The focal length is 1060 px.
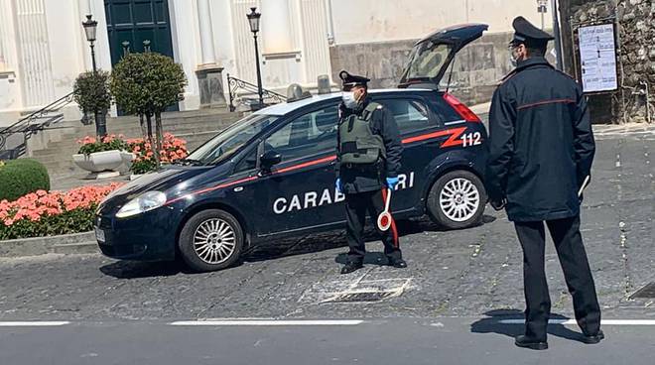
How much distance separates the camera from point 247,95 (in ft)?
94.8

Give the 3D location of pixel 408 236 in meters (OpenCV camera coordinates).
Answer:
(0.85, 0.57, 11.09)

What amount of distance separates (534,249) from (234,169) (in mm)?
4427

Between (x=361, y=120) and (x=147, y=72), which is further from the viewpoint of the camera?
(x=147, y=72)

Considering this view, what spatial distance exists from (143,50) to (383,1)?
8.87 meters

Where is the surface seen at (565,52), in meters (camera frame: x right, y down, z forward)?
(4.80, -2.64, 21.41)

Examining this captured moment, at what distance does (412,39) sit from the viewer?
34906 mm

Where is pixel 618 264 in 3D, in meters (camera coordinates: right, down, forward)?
(2.41, 0.68, 8.77)

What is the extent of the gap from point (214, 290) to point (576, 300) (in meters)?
3.87

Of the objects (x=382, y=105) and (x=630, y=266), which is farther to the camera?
(x=382, y=105)

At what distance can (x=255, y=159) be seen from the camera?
10.4 metres

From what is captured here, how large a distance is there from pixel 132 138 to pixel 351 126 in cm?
1639

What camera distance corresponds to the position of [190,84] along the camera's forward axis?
28984mm

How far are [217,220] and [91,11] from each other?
19.4m

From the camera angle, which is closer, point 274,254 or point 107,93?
point 274,254

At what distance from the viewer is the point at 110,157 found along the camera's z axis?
66.2 feet

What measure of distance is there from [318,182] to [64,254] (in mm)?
3425

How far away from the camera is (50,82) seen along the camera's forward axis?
27.0 metres

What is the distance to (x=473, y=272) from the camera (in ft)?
29.6

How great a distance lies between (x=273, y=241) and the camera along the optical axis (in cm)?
1045

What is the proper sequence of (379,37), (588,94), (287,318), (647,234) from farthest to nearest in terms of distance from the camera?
(379,37), (588,94), (647,234), (287,318)

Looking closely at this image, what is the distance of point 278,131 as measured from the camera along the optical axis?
10531 millimetres

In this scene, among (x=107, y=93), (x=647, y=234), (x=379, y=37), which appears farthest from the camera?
(x=379, y=37)
